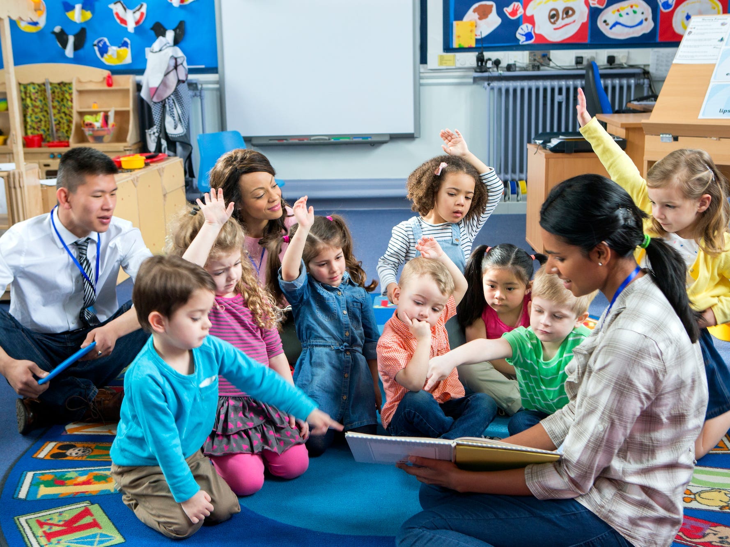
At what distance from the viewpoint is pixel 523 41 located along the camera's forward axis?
18.1 ft

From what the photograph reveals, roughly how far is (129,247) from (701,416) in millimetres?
1877

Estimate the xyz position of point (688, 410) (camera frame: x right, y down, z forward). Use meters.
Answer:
(0.56, 0.24, 1.20)

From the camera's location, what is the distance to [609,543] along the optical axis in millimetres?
1245

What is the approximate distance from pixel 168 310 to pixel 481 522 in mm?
773

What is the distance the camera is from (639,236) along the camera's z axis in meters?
1.25

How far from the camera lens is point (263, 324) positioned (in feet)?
6.38

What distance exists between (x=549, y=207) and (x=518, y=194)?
457 centimetres

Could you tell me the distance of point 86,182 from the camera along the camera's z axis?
2205 mm

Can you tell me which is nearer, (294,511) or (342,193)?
(294,511)

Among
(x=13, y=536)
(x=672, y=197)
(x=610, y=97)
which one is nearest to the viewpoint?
(x=13, y=536)

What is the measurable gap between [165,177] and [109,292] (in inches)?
79.6

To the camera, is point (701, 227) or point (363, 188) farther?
point (363, 188)

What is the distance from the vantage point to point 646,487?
48.0 inches

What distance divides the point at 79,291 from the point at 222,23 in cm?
383

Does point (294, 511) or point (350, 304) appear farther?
point (350, 304)

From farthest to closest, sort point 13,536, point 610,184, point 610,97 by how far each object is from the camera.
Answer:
point 610,97, point 13,536, point 610,184

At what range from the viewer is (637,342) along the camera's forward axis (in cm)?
117

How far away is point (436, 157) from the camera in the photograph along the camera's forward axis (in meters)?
2.59

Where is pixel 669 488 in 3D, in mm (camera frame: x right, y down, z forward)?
(536, 378, 1210)

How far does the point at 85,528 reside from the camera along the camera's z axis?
5.49ft

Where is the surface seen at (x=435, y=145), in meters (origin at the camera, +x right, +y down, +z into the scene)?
(0.60, -1.09, 5.86)

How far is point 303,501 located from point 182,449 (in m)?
0.37
